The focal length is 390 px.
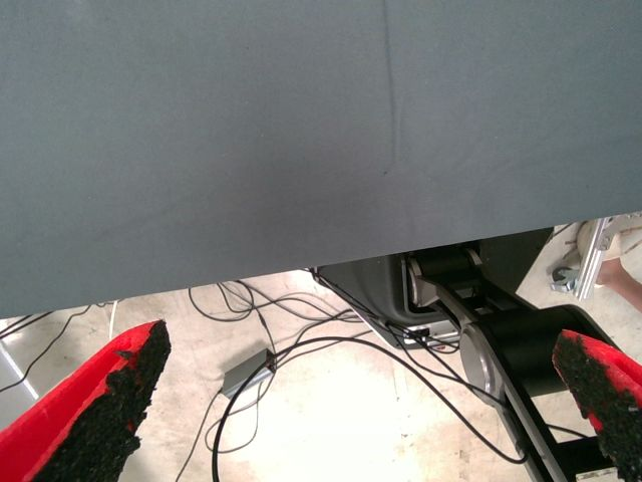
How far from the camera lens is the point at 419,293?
0.93m

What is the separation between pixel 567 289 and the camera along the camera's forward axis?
1.38 meters

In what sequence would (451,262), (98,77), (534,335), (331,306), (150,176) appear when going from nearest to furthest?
(98,77) → (150,176) → (534,335) → (451,262) → (331,306)

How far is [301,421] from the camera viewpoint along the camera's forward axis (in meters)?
1.54

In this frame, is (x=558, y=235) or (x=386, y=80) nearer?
(x=386, y=80)

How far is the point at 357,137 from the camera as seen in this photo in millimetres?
261

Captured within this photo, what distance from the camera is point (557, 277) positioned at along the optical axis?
1365 mm

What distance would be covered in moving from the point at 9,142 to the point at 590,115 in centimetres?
38.3

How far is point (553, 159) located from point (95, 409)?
31.2cm

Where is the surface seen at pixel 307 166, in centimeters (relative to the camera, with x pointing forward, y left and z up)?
(26.7, 1.4, 5.4)

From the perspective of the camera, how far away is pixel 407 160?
273 millimetres

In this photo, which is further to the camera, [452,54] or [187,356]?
[187,356]

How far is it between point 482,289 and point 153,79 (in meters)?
0.77

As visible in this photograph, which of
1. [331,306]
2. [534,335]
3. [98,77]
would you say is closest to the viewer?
[98,77]

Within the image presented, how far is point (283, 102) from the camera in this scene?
246 millimetres

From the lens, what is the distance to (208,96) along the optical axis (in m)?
0.24

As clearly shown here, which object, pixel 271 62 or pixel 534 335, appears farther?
pixel 534 335

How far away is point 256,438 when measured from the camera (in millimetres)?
1566

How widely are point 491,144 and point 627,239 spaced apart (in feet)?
4.56

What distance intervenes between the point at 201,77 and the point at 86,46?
6.4 centimetres

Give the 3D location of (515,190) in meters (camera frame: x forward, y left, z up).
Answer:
(0.293, -0.141, 0.042)

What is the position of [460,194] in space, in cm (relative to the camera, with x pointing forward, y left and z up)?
(29.0, -9.9, 3.8)

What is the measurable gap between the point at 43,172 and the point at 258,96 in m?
0.15
